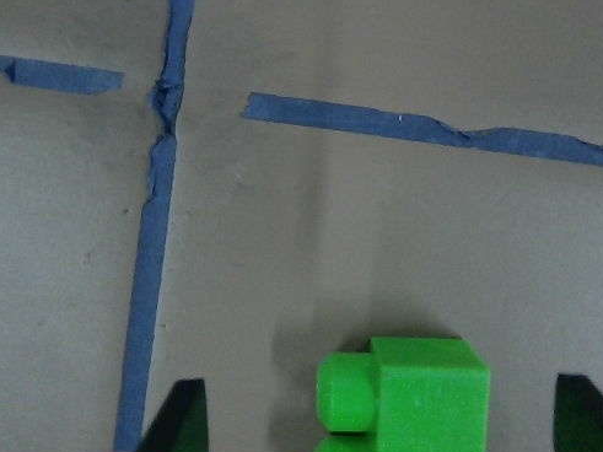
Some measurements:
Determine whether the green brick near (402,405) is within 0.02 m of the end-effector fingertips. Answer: nope
